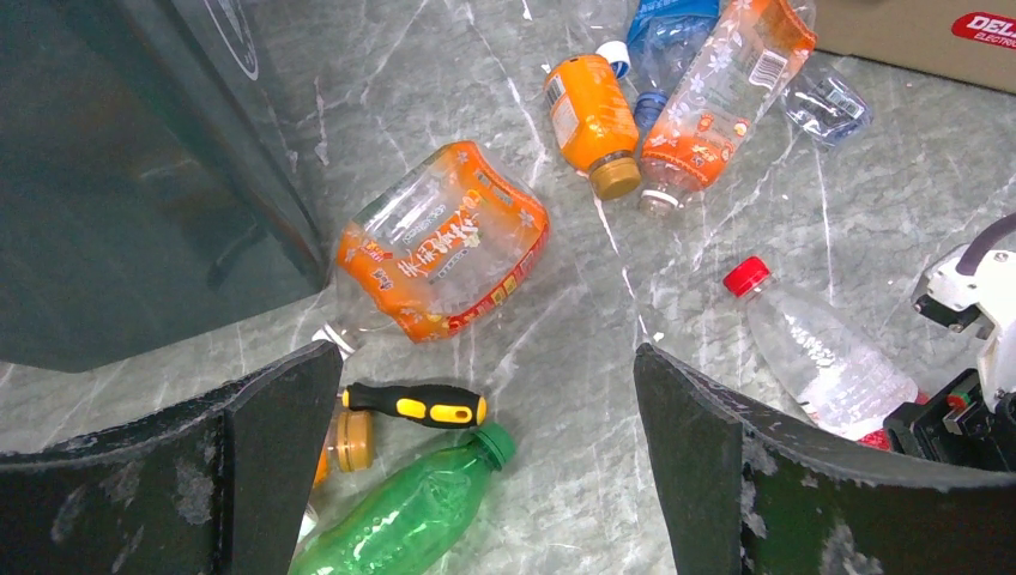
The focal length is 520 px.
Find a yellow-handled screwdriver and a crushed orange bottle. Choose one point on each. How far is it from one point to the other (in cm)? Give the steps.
Yellow-handled screwdriver: pixel (412, 405), depth ≈ 36.3 cm
Crushed orange bottle: pixel (445, 247), depth ≈ 38.4 cm
Offset in the image plane ≈ 11.4 cm
Depth offset = 38.4 − 36.3 = 2.1 cm
Distance = √(offset in the image plane² + depth offset²) = √(11.4² + 2.1²) = 11.6 cm
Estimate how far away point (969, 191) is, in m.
0.452
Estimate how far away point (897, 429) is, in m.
0.276
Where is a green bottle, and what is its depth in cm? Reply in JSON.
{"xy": [407, 515], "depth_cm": 31.7}
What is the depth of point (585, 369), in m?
0.398
